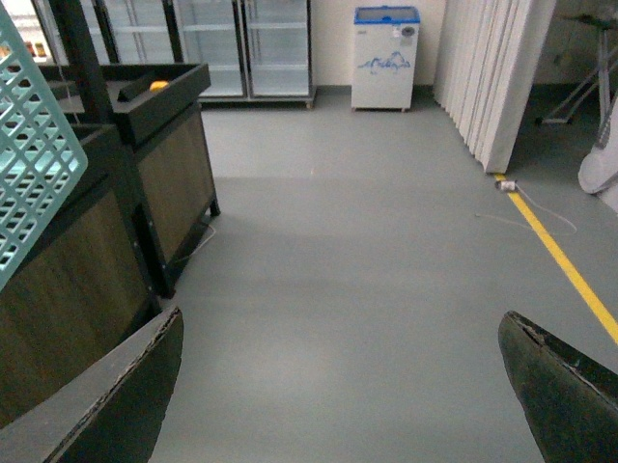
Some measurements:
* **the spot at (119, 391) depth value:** 71mm.
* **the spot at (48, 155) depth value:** 377mm.
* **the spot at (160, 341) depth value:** 84mm.
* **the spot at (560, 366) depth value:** 78mm.
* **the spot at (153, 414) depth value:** 83mm.
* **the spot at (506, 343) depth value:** 97mm.
